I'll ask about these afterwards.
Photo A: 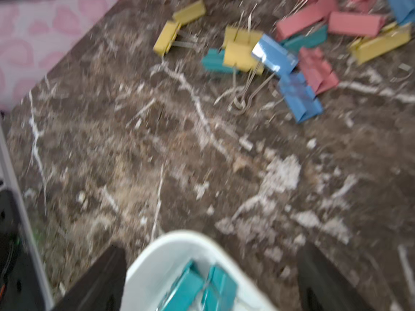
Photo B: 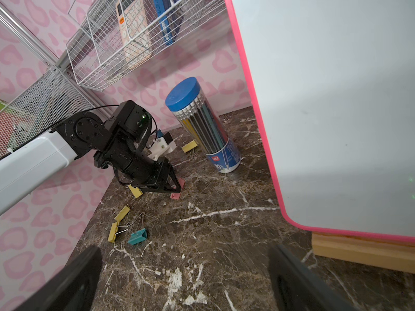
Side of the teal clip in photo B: left.
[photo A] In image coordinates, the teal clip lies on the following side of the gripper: right.
